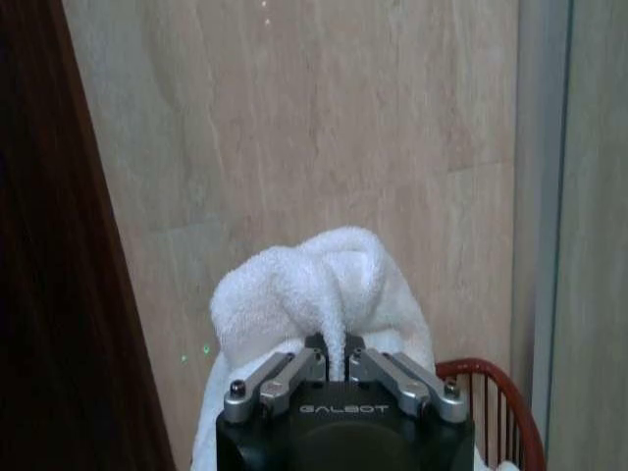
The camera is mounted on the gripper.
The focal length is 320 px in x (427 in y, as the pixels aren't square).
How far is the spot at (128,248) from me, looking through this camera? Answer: Around 43.0 cm.
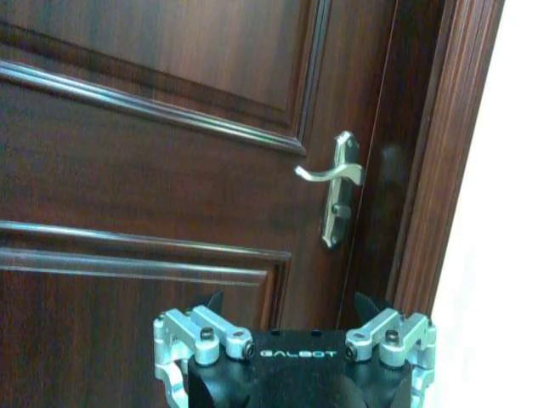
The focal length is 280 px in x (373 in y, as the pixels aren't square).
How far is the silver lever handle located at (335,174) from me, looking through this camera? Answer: Around 41.7 cm.
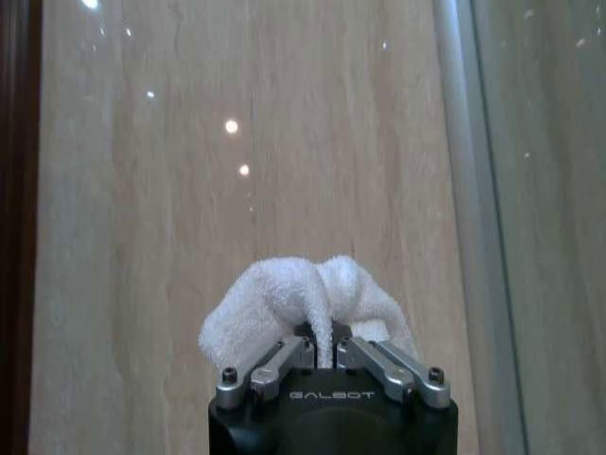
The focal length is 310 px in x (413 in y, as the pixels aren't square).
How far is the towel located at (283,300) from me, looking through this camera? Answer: Around 20.0 cm.
